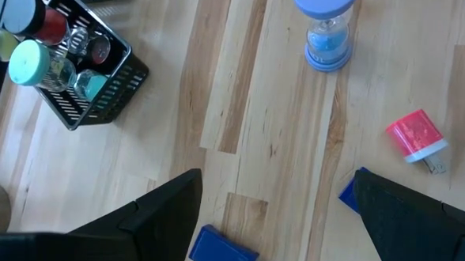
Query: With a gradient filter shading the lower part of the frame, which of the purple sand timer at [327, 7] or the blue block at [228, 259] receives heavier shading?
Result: the blue block
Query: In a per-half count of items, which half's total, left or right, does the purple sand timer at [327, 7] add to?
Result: right
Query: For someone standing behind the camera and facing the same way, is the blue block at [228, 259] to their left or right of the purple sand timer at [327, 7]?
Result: left
